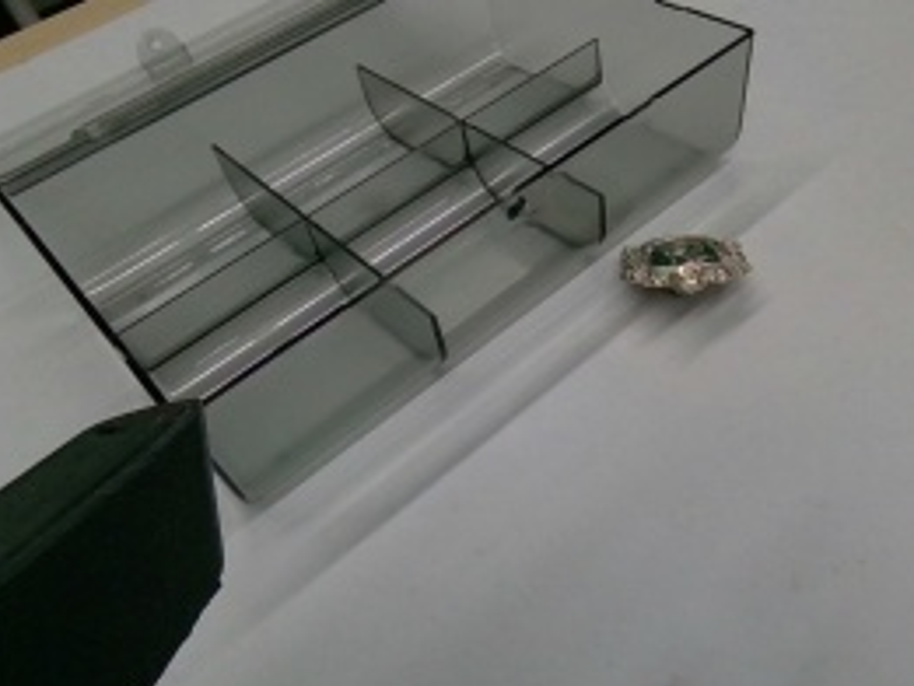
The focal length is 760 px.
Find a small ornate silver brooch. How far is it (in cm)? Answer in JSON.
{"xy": [681, 264], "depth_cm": 20.3}
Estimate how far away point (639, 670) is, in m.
0.153
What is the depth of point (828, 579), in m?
0.160
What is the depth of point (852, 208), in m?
0.226
